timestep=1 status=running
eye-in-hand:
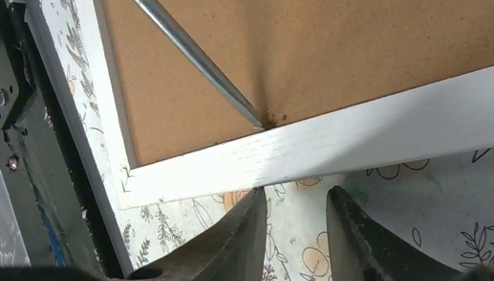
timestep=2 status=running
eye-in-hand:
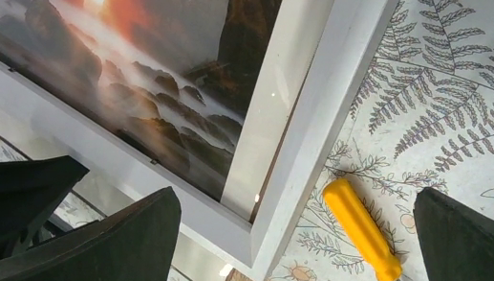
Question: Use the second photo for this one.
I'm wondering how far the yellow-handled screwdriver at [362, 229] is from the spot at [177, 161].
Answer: 14 centimetres.

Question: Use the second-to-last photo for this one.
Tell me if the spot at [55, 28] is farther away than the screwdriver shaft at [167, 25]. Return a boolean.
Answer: True

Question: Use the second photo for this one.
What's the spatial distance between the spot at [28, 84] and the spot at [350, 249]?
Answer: 29 centimetres.

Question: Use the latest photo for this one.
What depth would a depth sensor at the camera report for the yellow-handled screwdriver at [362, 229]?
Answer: 22 centimetres.

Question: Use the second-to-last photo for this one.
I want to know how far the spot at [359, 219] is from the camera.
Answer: 10 centimetres.

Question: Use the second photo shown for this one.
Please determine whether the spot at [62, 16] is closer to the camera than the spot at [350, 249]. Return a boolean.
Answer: False

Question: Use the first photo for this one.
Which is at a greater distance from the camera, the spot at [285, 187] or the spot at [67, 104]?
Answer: The spot at [67, 104].

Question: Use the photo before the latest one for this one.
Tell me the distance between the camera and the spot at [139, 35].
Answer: 19 centimetres.

